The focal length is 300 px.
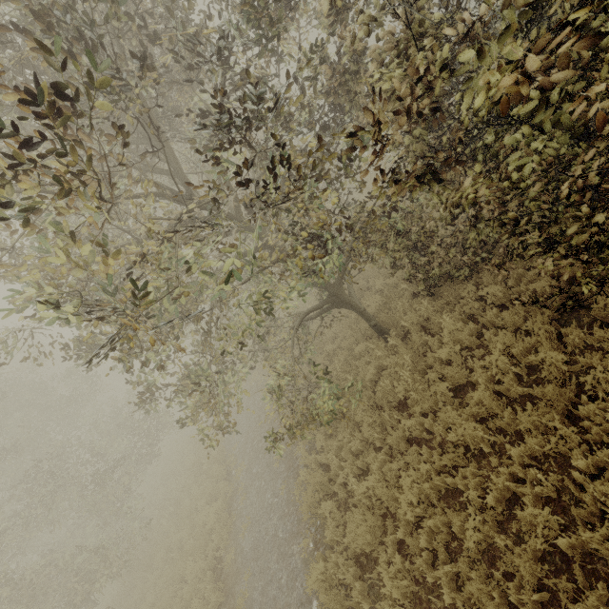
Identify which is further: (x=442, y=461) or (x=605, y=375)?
(x=442, y=461)

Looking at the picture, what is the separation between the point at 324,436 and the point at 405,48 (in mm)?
8601

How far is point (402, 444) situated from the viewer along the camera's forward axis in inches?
252

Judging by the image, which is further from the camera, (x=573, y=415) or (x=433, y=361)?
(x=433, y=361)

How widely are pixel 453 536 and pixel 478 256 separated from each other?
5548mm

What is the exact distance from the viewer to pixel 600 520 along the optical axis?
149 inches

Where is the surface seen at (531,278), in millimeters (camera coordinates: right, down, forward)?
(4693, -541, 6297)

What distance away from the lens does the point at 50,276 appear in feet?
15.2

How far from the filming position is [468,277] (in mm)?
8109

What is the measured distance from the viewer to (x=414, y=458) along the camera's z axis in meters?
6.17

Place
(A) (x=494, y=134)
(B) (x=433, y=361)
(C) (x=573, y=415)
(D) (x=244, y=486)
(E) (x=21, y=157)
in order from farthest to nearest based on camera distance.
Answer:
(D) (x=244, y=486) → (B) (x=433, y=361) → (C) (x=573, y=415) → (A) (x=494, y=134) → (E) (x=21, y=157)

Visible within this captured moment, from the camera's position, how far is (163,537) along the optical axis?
13641 millimetres

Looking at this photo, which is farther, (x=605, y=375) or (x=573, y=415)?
(x=573, y=415)

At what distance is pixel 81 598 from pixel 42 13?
1618 centimetres

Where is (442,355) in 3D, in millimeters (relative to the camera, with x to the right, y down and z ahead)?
(3011, 1107, 6621)

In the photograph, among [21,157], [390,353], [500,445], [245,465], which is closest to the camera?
[21,157]

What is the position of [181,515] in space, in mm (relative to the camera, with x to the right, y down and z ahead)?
(-5492, 9393, 13570)

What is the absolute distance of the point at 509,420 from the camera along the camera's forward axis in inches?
201

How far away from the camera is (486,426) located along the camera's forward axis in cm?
554

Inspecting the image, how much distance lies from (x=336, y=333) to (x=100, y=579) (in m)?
13.3

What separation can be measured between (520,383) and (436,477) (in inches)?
89.7

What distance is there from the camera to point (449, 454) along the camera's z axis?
531 cm

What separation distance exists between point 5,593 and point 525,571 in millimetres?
14863
